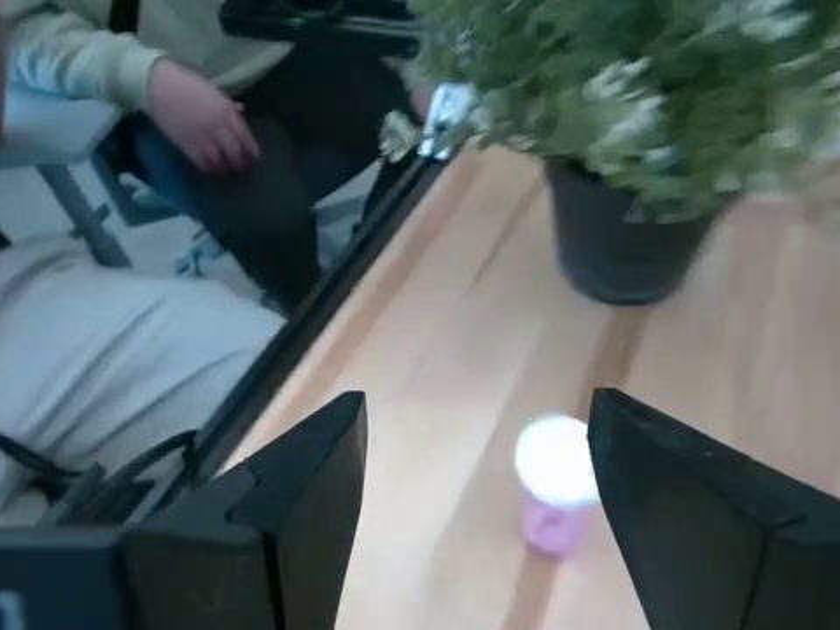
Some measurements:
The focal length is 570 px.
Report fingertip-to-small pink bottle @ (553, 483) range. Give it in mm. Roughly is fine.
Around 62 millimetres, I'd say.
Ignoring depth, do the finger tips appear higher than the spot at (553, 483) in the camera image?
Yes.
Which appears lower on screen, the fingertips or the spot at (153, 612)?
The spot at (153, 612) is lower in the image.
